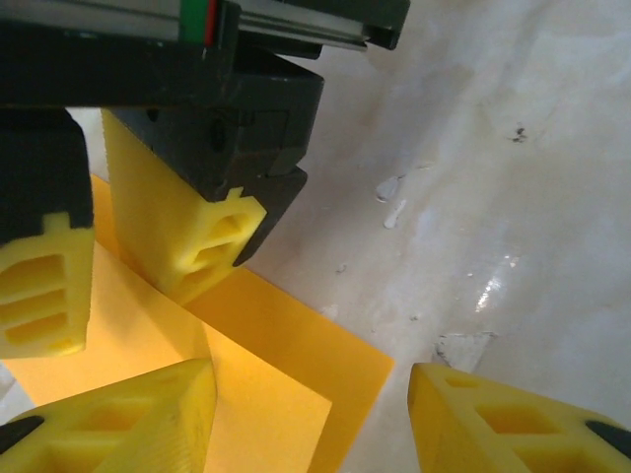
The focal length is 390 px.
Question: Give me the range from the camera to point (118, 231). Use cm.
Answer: That's 11.5 cm.

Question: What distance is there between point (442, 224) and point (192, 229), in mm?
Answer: Around 79 mm, point to point.

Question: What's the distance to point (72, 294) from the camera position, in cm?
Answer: It's roughly 7.6 cm from the lens.

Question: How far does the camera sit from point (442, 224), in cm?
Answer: I'd say 12.3 cm.

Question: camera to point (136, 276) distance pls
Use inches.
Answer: Estimated at 4.3 in.

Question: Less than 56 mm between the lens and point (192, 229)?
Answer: No

